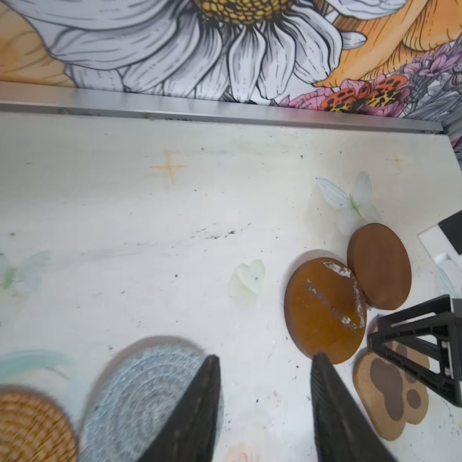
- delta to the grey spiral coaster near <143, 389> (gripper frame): 9.6 centimeters to the left, 11.5 centimeters down, 6.9 centimeters forward
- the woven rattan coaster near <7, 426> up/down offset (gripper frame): 10.2 centimeters down
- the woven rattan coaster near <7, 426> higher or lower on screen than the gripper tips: lower
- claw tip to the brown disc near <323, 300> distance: 21.5 centimeters
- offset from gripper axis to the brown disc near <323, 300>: 6.8 centimeters to the right, 12.0 centimeters down
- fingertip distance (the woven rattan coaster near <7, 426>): 20.1 centimeters
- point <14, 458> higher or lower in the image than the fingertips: lower
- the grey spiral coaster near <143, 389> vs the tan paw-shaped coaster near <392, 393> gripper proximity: the grey spiral coaster
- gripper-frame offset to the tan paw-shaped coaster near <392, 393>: 15.4 centimeters to the right, 22.3 centimeters down, 12.9 centimeters forward
